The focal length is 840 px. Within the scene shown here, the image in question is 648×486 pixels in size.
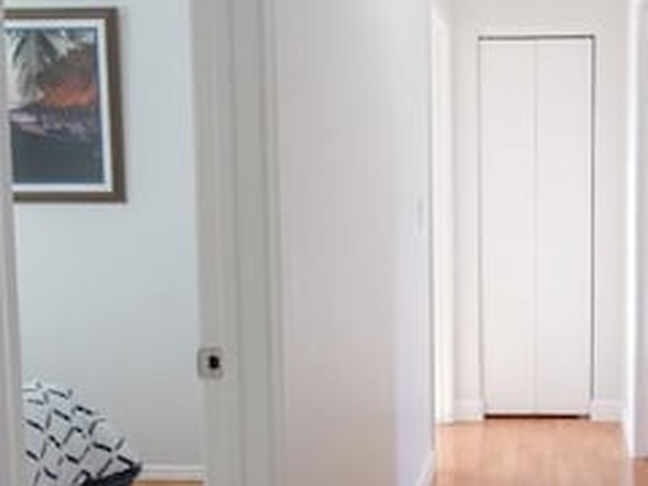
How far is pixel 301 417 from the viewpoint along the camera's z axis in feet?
5.98

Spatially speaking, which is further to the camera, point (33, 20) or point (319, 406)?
point (33, 20)

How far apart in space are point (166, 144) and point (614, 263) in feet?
7.84

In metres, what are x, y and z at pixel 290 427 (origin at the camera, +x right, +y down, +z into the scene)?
(-0.06, 0.37, 1.73)

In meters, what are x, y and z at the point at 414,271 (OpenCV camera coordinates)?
(0.38, 0.12, 3.45)

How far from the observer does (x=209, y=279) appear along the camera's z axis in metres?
1.63

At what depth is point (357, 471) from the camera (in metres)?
2.40

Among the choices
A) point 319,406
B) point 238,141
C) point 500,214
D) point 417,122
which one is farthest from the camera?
point 500,214

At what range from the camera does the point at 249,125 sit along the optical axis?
5.31ft

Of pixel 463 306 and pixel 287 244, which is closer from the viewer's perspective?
pixel 287 244

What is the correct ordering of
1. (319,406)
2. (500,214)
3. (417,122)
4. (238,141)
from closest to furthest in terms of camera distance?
(238,141), (319,406), (417,122), (500,214)

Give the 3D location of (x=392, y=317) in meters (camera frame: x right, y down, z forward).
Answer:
(0.25, 0.26, 2.94)

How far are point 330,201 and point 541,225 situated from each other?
8.91ft

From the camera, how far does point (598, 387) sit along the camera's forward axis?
4561mm

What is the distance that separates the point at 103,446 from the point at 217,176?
1.90 meters

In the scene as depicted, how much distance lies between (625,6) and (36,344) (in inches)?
133

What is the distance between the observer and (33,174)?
4.10 meters

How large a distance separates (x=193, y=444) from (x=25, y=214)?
125 centimetres

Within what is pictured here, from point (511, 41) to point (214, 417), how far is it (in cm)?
348

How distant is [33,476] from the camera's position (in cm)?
294

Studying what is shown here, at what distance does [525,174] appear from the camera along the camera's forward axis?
457cm

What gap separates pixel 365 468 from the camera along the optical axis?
8.22 feet

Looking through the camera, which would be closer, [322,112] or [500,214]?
[322,112]
